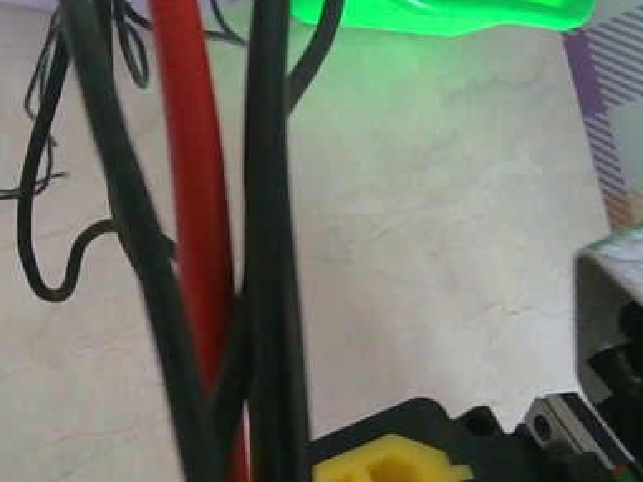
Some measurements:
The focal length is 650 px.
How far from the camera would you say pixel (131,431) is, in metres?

Seen from the camera, pixel (131,431) lies at a depth of 0.287 metres.

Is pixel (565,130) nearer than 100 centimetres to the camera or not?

Yes

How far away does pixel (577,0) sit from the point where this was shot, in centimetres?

The estimated depth of pixel (577,0) from the camera is 45.8 centimetres.

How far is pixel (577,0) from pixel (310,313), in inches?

Measured point to point, pixel (577,0) and pixel (310,313) are 11.2 inches apart.

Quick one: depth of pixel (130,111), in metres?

The camera sees pixel (130,111) at a depth of 0.318 metres.

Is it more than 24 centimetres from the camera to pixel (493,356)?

Yes

